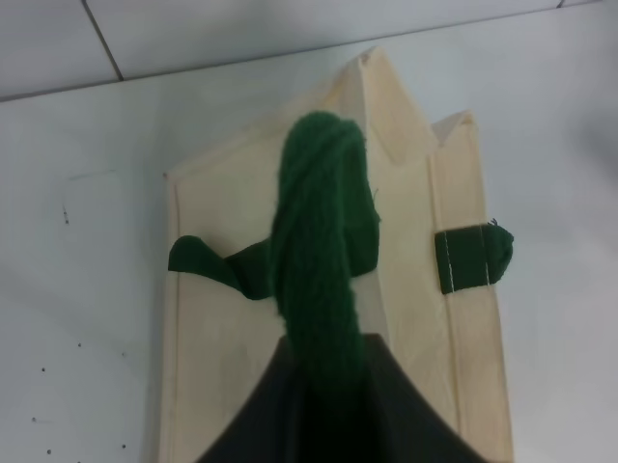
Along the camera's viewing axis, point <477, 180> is 48.6 centimeters out.
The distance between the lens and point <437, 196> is 47.6 centimeters.
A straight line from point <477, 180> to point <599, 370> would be 17.6 centimeters long.
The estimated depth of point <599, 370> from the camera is 46.1 centimeters.
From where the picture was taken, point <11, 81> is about 45.9 centimeters away.
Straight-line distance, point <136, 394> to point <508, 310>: 29.1 centimeters.
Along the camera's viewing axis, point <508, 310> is 46.7 centimeters out.
